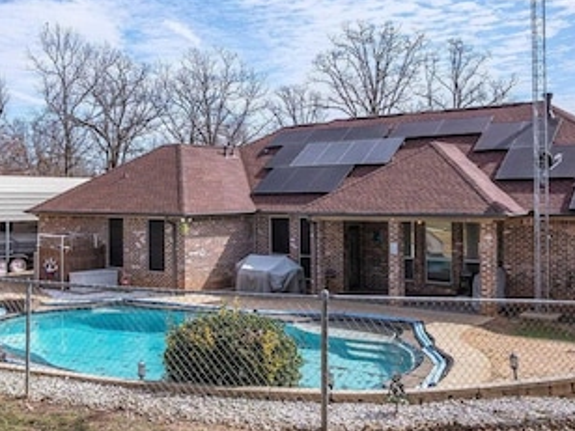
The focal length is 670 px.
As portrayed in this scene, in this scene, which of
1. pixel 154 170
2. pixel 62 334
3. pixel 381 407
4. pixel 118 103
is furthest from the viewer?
pixel 118 103

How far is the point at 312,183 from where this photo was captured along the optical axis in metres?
21.2

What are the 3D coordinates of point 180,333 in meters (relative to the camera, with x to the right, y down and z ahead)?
(-1.45, 1.57, 8.91)

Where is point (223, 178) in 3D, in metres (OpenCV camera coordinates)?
(-2.21, -1.27, 22.49)

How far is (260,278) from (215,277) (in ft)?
5.89

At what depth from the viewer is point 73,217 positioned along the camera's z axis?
71.8 feet

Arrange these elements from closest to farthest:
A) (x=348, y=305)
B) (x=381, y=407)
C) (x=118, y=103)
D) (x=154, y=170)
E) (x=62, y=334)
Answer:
(x=381, y=407), (x=62, y=334), (x=348, y=305), (x=154, y=170), (x=118, y=103)

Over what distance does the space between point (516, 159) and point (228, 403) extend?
14.2 meters

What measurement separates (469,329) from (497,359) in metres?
2.77

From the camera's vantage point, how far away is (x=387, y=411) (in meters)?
7.40

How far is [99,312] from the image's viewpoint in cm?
1677

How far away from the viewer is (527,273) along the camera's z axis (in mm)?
17608

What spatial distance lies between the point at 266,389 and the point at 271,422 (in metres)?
1.06

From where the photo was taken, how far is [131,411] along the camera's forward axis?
23.2 feet

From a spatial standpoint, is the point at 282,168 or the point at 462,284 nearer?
the point at 462,284

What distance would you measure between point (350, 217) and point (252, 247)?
15.5 ft

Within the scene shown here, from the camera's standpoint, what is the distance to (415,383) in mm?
10247

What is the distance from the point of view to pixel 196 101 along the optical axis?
52.8 metres

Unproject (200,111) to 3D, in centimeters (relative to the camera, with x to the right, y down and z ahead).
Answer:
(-699, -837, 5279)

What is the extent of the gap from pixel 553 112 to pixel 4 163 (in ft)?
139

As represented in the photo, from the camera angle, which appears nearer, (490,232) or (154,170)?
(490,232)

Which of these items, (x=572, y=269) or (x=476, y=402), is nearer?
(x=476, y=402)

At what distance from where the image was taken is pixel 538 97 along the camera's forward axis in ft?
57.3
